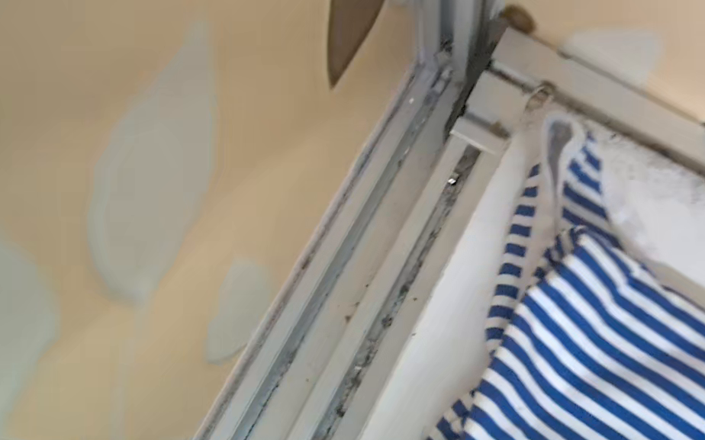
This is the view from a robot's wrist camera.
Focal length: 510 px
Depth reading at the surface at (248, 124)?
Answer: Relative to the camera, the surface at (248, 124) sits at a depth of 182 millimeters.
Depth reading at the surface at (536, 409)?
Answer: Relative to the camera, the surface at (536, 409) sits at a depth of 200 millimeters.
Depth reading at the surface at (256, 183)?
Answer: Relative to the camera, the surface at (256, 183) sits at a depth of 208 millimeters.
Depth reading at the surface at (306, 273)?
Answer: Relative to the camera, the surface at (306, 273) sits at a depth of 292 millimeters.
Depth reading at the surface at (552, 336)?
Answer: Relative to the camera, the surface at (552, 336) sits at a depth of 205 millimeters.
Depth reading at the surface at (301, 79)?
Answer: Relative to the camera, the surface at (301, 79) sits at a depth of 200 millimeters.
